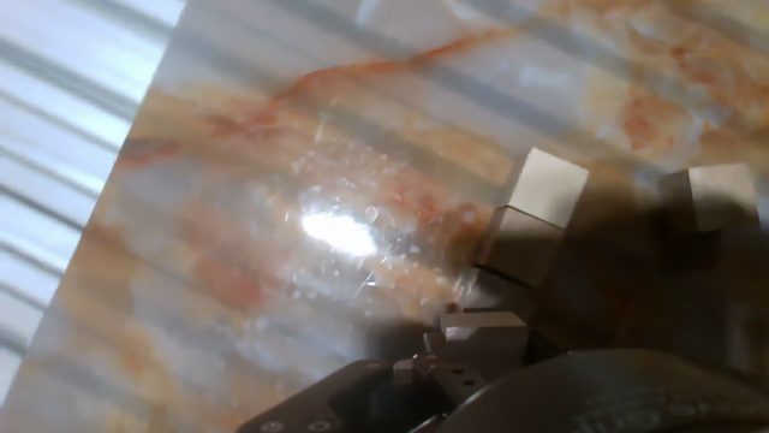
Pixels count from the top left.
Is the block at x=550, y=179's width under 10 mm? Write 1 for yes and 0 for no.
0
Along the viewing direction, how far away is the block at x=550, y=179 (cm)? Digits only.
25.5
